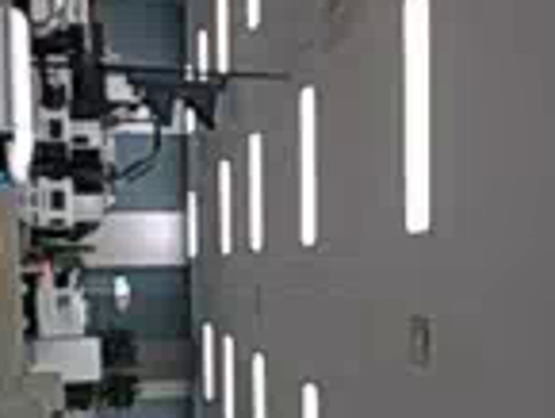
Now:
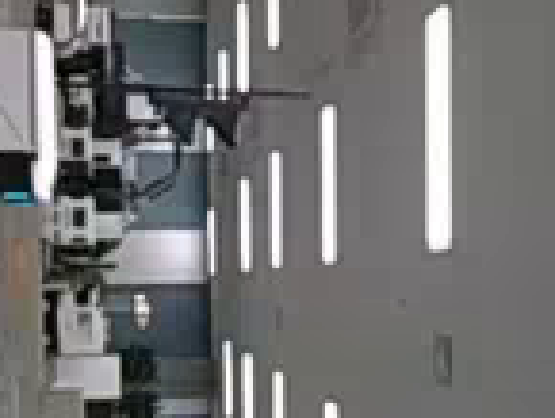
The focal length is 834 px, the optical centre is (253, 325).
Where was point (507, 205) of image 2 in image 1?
[484, 187]
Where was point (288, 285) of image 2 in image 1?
[269, 268]
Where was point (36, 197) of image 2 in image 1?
[12, 178]
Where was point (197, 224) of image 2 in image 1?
[176, 206]
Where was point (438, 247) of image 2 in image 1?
[416, 228]
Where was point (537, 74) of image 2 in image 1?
[515, 56]
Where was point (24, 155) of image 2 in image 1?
out of view
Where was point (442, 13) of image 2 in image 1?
out of view
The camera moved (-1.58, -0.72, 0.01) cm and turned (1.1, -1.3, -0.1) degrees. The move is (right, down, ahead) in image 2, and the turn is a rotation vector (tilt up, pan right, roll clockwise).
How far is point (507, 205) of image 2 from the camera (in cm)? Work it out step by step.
Same point in image 1: (484, 187)
Lens distortion: small
With the camera's turn undone = (484, 187) rotated by (-1.1, 1.3, 0.1) degrees = (504, 203)
Disparity in x = 504 - 507 = -3 px, too small to triangulate
Estimated depth ~ 364.4 cm
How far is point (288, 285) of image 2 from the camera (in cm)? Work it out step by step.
Same point in image 1: (269, 268)
Lens distortion: small
With the camera's turn undone = (269, 268) rotated by (-1.1, 1.3, 0.1) degrees = (288, 284)
Disparity in y = 284 - 285 = -1 px, too small to triangulate
Estimated depth ~ 829.1 cm
